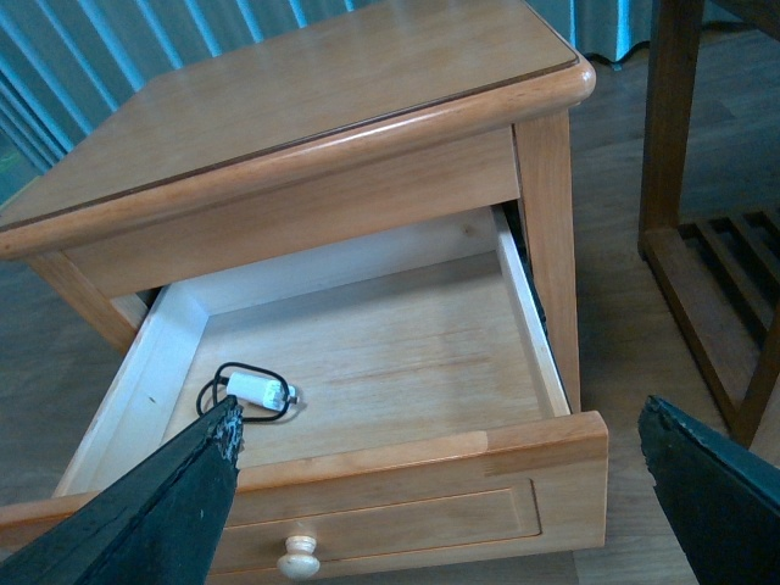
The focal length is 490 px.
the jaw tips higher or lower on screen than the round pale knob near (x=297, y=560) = higher
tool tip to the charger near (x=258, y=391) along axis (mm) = 238
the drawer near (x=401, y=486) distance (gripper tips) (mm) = 175
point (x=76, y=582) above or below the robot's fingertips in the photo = below
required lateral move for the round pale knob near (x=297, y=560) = left
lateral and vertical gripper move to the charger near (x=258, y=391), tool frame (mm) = 120 left and 203 down
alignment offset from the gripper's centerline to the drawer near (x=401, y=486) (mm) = 3 left and 146 down
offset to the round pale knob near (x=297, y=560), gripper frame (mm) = 64 left, 209 down and 95 forward
